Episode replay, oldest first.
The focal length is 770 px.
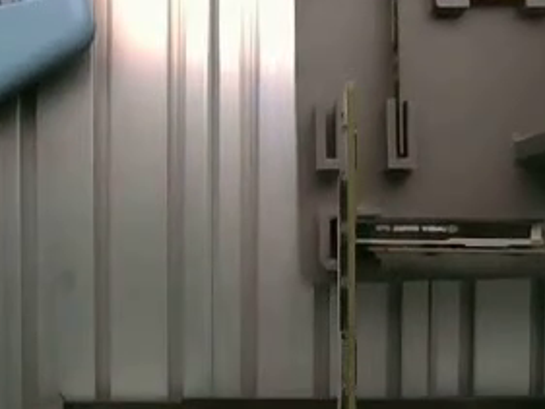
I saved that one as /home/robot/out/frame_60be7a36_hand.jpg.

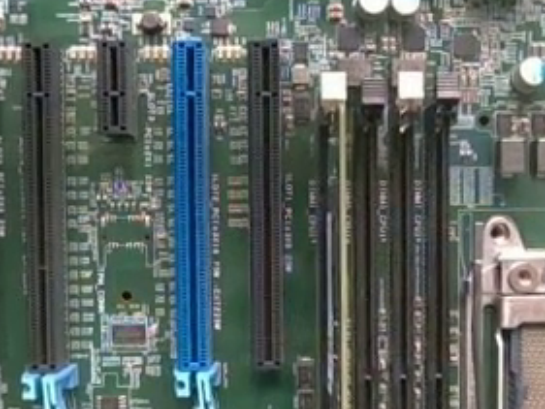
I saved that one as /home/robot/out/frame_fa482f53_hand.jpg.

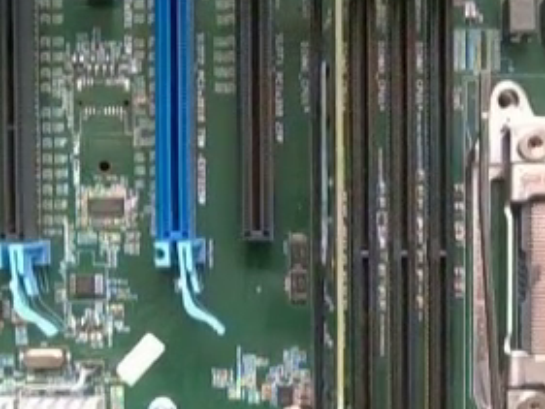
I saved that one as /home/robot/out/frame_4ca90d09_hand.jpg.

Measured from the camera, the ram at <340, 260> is 0.20 metres away.
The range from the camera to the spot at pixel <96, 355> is 0.20 metres.
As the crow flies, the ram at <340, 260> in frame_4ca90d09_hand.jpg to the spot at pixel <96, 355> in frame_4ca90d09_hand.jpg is 0.07 metres.
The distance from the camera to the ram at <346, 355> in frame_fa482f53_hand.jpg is 0.21 metres.
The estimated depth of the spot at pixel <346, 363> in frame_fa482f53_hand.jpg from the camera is 0.21 metres.
